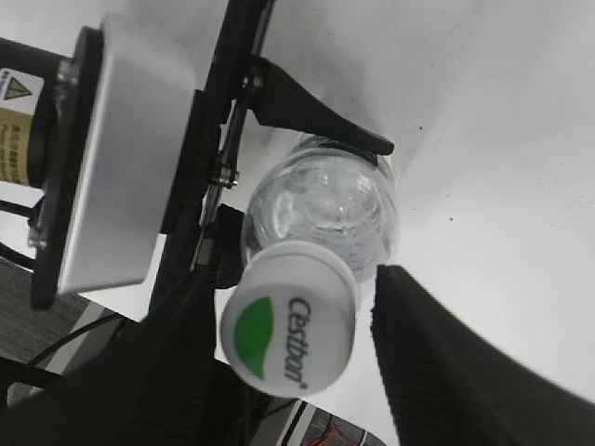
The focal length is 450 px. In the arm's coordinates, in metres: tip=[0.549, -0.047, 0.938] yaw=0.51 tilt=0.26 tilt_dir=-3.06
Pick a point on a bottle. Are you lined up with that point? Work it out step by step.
Bottle: at (319, 231)
Spot straight below the gripper: (295, 302)
Offset right in the picture ≈ -0.001 m
Offset up in the picture ≈ 0.005 m
Picture right, in the arm's axes = (cos(yaw), sin(yaw)) = (cos(0.51), sin(0.51)) = (0.873, 0.488)
Picture up, in the arm's axes = (-sin(yaw), cos(yaw)) = (-0.488, 0.873)
Move = offset right × picture right + offset up × picture up = -0.001 × (0.873, 0.488) + 0.005 × (-0.488, 0.873) = (-0.003, 0.004) m
Goal = tip + move = (0.549, -0.047) + (-0.003, 0.004) = (0.546, -0.043) m
Length of the move = √((-0.003)² + 0.004²) = 0.005 m
Lined up (within 0.02 m)? 0.005 < 0.02, so yes
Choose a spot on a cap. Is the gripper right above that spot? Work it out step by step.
Cap: at (288, 322)
Spot straight below the gripper: (295, 302)
Offset right in the picture ≈ 0.004 m
Offset up in the picture ≈ 0.007 m (measured parallel to the ground, though from here the point appears below the landing spot)
Picture right, in the arm's axes = (cos(yaw), sin(yaw)) = (cos(0.51), sin(0.51)) = (0.873, 0.488)
Picture up, in the arm's axes = (-sin(yaw), cos(yaw)) = (-0.488, 0.873)
Move = offset right × picture right + offset up × picture up = 0.004 × (0.873, 0.488) + 0.007 × (-0.488, 0.873) = (0.000, 0.008) m
Goal = tip + move = (0.549, -0.047) + (0.000, 0.008) = (0.549, -0.039) m
Length of the move = √(0.000² + 0.008²) = 0.008 m
Lined up (within 0.02 m)? 0.008 < 0.02, so yes
